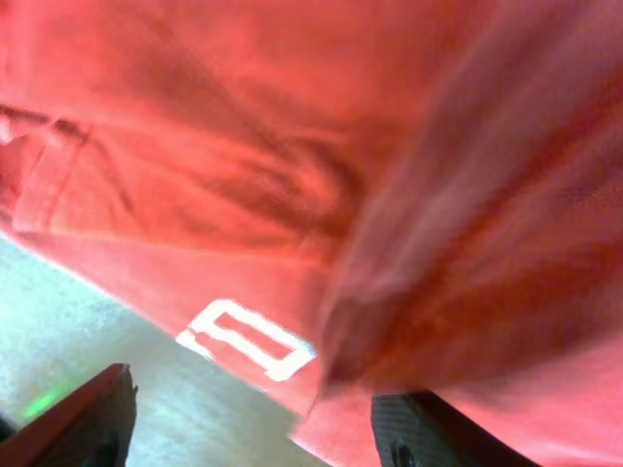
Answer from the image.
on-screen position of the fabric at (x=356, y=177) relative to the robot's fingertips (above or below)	Above.
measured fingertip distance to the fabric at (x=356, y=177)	5.7 cm.
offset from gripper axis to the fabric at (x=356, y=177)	Right by 2.6 cm; up by 3.9 cm.
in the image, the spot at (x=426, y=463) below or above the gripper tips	Below.
